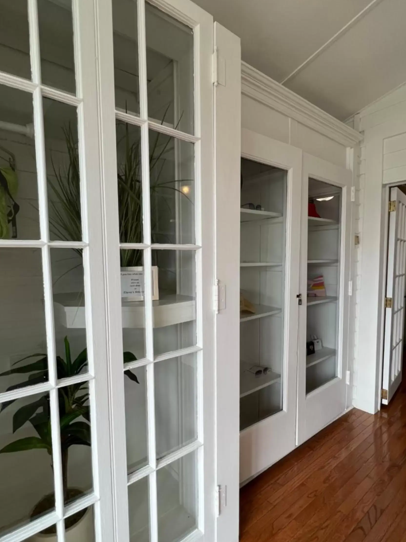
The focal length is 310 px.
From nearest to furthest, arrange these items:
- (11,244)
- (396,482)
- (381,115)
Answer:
(11,244), (396,482), (381,115)

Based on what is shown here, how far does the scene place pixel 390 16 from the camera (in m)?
1.93

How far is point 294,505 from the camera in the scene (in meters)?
1.75

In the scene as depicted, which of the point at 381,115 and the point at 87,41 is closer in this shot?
the point at 87,41

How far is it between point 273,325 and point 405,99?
2103 mm

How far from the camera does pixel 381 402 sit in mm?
2933

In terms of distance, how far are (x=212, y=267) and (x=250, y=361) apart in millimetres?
1087

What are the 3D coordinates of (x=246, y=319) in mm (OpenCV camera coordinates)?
(278, 311, 1969)

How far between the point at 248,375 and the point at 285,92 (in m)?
1.82

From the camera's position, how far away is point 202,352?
4.32ft

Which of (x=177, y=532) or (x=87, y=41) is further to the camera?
(x=177, y=532)

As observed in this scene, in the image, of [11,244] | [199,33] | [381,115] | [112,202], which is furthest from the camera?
[381,115]

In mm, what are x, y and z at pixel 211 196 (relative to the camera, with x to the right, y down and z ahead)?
(34, -311, 1331)

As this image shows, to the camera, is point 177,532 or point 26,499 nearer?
point 26,499

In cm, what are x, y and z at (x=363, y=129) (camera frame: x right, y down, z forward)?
(140, -122, 277)

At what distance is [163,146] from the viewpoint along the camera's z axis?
1.28m

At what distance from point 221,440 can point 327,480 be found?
109cm

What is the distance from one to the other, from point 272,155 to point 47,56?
1.25 meters

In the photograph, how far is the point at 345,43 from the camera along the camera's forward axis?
6.78 ft

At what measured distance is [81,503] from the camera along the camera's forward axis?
101 centimetres

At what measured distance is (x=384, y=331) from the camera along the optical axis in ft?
9.39

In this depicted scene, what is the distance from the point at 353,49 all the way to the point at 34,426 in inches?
108

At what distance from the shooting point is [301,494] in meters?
1.83
